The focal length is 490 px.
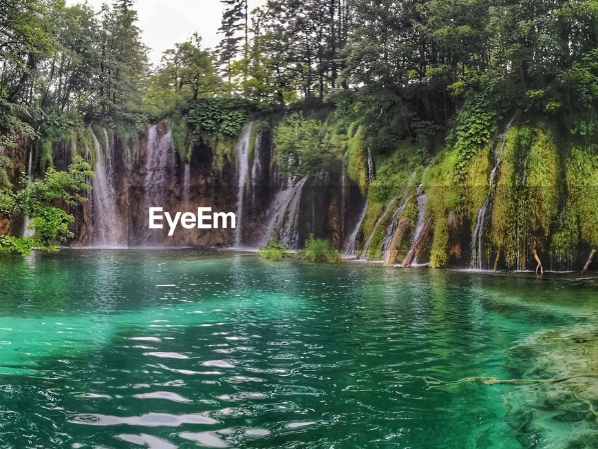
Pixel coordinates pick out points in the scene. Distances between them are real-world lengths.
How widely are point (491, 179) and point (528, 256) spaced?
242cm

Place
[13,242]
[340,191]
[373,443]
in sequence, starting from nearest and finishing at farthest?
[373,443] → [13,242] → [340,191]

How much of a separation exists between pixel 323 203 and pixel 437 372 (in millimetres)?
14999

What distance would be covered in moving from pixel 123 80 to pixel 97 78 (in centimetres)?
135

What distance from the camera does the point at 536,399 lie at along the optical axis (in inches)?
169

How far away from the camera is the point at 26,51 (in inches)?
714

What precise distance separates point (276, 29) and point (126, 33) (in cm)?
944

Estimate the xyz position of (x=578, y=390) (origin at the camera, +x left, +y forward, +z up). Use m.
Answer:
(-2.33, 4.36, -1.39)

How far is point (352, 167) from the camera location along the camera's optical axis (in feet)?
62.8

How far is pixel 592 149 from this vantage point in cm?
1451

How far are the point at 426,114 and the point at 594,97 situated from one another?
5.61m

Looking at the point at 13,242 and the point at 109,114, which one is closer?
the point at 13,242

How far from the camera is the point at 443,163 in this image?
16048 mm

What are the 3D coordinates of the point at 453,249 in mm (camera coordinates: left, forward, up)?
(-4488, 14873, -731)

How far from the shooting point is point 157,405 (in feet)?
12.9

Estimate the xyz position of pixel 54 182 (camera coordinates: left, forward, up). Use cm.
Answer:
(815, 1575, 138)

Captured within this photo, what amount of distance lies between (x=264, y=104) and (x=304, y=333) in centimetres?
1973

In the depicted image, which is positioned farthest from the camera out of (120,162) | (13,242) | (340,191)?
(120,162)

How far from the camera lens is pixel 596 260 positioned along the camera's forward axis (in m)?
13.6

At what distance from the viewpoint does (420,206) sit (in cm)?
1586

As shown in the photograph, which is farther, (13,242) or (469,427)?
(13,242)

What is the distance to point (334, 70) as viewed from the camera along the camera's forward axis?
24014 millimetres

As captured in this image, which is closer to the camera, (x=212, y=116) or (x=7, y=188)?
(x=7, y=188)
